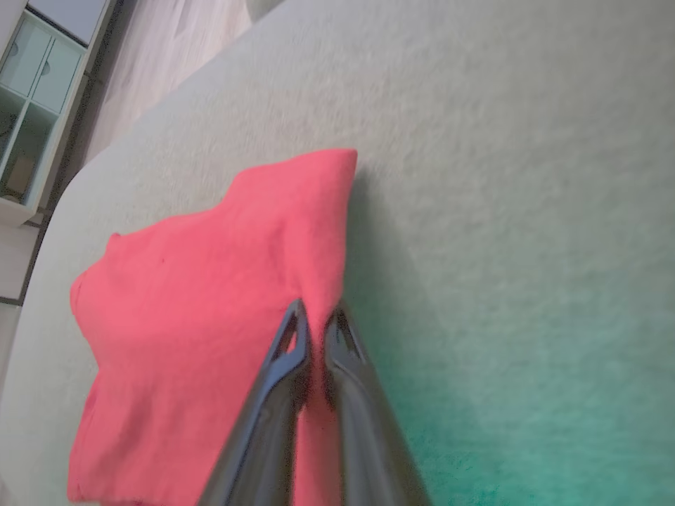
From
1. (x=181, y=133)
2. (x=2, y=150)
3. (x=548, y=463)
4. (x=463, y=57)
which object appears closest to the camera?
(x=548, y=463)

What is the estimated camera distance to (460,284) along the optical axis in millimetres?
107

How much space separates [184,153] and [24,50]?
2219 mm

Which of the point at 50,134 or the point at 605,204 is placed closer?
the point at 605,204

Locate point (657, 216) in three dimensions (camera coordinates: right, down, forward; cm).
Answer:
(7.7, -0.9, 8.7)

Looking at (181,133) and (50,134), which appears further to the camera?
(50,134)

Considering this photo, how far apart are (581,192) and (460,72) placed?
0.062 m

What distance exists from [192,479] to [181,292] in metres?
0.079

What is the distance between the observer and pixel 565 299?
9.2 cm

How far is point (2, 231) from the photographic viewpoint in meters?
1.715

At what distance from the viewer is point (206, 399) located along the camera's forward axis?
0.129 metres

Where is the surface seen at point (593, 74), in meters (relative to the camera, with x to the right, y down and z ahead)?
(0.073, -0.051, 0.105)

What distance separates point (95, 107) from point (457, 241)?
2562 mm

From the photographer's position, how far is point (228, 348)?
12.6 centimetres

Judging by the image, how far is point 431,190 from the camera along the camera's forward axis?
0.122 meters

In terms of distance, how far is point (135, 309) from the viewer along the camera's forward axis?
16.6 centimetres

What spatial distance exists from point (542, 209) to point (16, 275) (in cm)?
246.9

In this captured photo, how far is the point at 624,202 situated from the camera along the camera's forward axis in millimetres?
92

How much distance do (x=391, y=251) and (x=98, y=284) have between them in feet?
0.602

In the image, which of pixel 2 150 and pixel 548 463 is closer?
pixel 548 463

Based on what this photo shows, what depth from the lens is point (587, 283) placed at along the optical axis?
0.091 m

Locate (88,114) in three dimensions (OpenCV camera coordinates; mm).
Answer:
(-1534, -860, 2064)

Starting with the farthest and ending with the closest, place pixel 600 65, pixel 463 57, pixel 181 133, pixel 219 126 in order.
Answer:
pixel 181 133 → pixel 219 126 → pixel 463 57 → pixel 600 65
